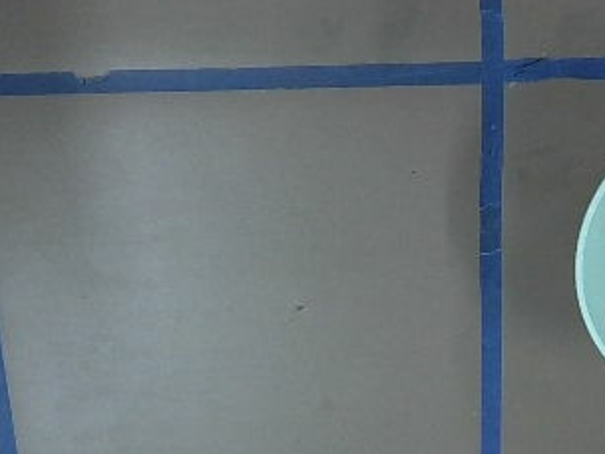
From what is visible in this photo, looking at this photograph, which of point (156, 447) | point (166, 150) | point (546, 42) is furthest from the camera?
point (156, 447)

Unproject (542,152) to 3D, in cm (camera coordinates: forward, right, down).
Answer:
(42.7, 11.2, -3.5)

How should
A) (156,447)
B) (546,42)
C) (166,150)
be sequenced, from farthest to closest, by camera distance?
(156,447) > (166,150) > (546,42)

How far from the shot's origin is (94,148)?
1.475ft

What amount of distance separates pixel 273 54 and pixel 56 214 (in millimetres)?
128

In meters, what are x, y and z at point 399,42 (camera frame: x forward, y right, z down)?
(0.425, 0.044, -0.083)

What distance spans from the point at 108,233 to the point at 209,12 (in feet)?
0.38

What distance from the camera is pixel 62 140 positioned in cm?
45.0

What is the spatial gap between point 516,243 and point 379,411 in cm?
10.9

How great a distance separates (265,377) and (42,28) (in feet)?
0.63

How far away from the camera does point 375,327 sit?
0.45 meters

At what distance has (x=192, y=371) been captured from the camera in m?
0.47

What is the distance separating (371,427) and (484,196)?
0.427 feet

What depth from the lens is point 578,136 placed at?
0.42 meters

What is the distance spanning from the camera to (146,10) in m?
0.43

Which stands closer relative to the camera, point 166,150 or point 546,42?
point 546,42

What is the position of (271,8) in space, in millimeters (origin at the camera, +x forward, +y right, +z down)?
(429, -13, -97)

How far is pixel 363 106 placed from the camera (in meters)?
0.43

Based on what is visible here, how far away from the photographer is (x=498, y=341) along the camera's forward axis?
1.465 ft

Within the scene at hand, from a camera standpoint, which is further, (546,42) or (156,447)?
(156,447)

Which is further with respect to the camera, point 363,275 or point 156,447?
point 156,447

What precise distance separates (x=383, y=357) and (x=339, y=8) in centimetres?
16.6

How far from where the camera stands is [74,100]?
1.464 feet
